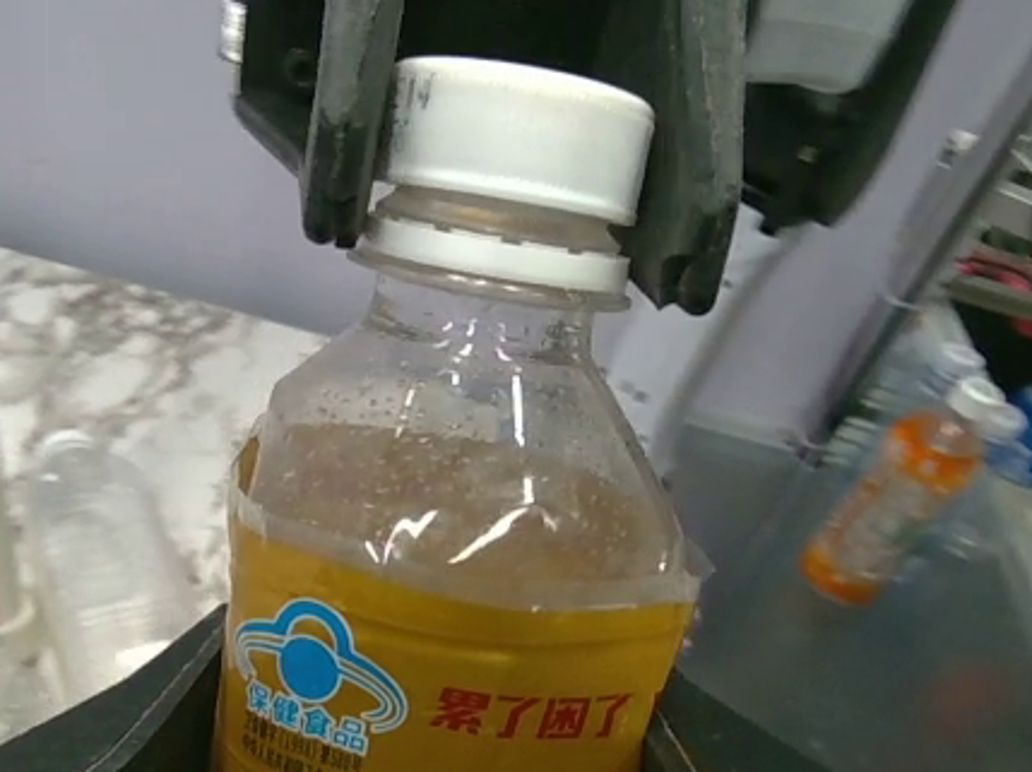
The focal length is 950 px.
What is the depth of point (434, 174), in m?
0.094
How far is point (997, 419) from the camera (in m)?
0.681
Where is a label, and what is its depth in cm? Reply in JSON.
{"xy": [429, 758], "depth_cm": 9.3}
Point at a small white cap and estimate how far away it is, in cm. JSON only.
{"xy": [973, 398], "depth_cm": 67.4}
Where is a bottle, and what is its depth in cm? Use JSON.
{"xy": [465, 580], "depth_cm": 8.9}
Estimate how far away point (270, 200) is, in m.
0.871
